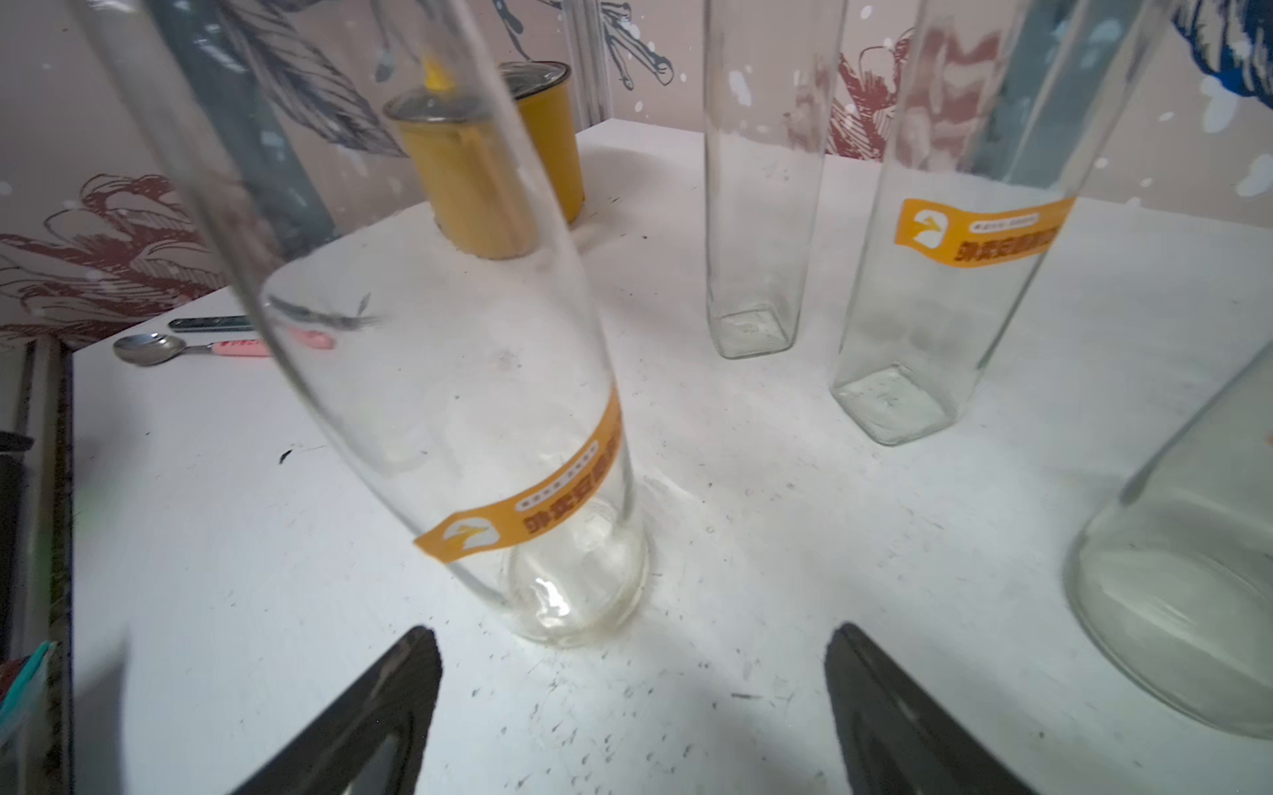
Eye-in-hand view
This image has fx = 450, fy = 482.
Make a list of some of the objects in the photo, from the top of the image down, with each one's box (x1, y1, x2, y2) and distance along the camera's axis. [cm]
- clear glass vase: [831, 0, 1175, 445]; 14.0 cm
- clear glass vase: [704, 0, 846, 358]; 20.0 cm
- spoon with pink handle: [113, 333, 271, 366]; 38.9 cm

